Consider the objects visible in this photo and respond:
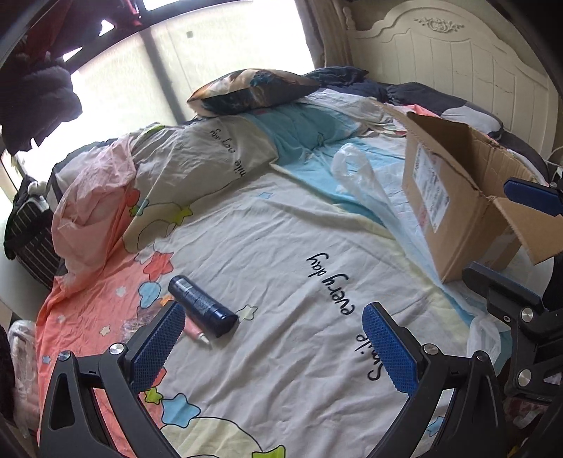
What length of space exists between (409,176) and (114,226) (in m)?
0.67

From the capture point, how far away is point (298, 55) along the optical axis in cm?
105.1

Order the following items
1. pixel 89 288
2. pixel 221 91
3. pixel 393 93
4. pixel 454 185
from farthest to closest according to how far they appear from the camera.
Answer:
pixel 393 93 → pixel 221 91 → pixel 89 288 → pixel 454 185

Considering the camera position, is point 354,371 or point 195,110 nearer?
point 354,371

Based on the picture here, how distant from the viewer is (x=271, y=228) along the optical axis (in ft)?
1.30

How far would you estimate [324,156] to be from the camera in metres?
0.53

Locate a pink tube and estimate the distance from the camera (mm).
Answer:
[197, 331], 280 mm

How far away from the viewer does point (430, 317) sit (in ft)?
0.72

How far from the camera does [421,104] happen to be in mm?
658

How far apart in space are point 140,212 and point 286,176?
0.36m

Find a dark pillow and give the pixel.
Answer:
[253,92]

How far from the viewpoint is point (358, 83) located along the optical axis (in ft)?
2.09

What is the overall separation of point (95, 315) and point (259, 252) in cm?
40.9

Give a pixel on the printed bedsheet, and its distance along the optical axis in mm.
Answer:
(281, 229), 387 mm

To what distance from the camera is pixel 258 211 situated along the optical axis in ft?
1.43

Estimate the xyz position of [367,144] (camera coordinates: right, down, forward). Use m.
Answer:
(0.267, -0.273, 0.531)

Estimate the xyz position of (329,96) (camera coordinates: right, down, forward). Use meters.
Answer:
(0.193, -0.498, 0.606)

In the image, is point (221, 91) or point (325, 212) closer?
point (325, 212)

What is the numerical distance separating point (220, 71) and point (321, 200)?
47.36 inches

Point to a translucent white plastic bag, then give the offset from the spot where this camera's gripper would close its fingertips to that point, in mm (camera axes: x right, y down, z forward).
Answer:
[358,176], offset (143, -143, 201)

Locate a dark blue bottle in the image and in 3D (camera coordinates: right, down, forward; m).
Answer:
[204, 305], at (-0.097, 0.090, 0.286)

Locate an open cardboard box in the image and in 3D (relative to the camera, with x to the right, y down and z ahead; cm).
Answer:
[457, 197], at (21.3, -5.1, 18.0)

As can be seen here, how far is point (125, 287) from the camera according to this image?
15.13 inches
